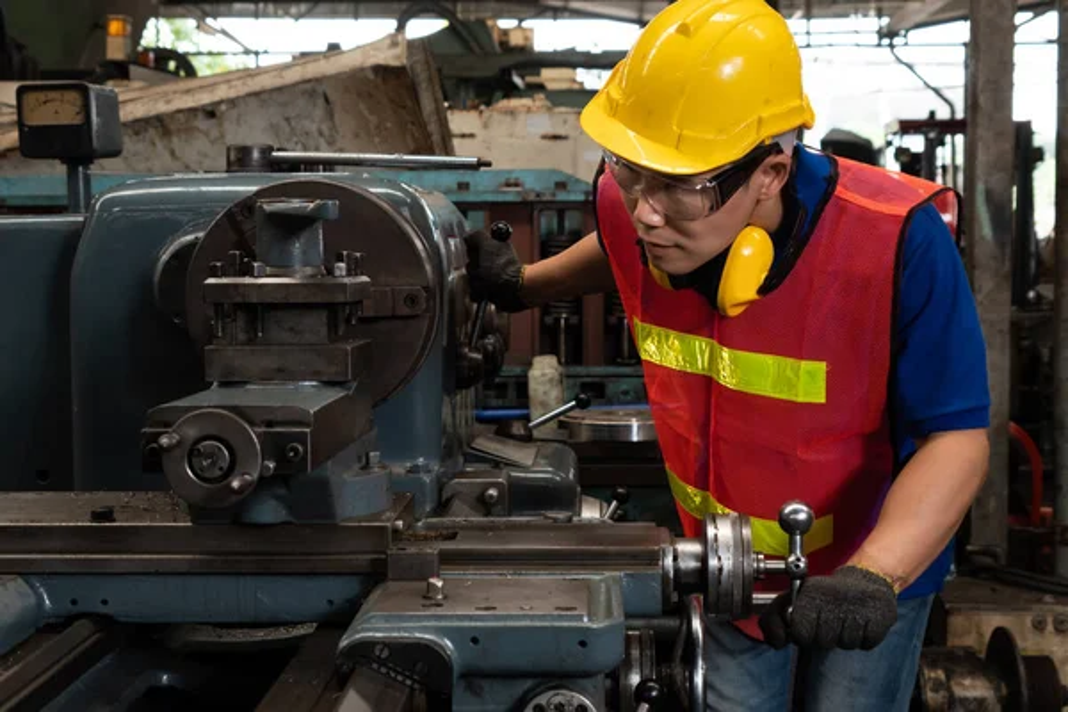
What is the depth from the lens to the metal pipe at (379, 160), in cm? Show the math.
Opposite edges: (268, 158), (491, 165)
Real size across the view ≈ 32.1 cm
Size in the image = sqrt((491 - 268)^2 + (165 - 158)^2) = 223 px
Focal length ≈ 1170 px
Depth = focal length * real size / size in the image = 1170 * 32.1 / 223 = 168.4 cm
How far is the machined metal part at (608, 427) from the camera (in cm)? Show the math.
Opposite edges: (559, 421), (653, 421)
Real size across the view ≈ 20.1 cm
Size in the image = 653 - 559 = 94 px
Depth = focal length * real size / size in the image = 1170 * 20.1 / 94 = 250.2 cm
